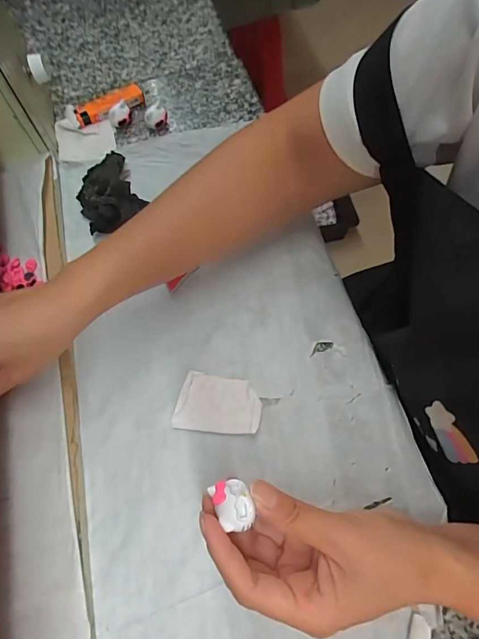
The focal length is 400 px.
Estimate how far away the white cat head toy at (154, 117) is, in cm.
42.7
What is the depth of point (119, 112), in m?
0.428
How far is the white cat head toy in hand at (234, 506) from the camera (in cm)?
21.1
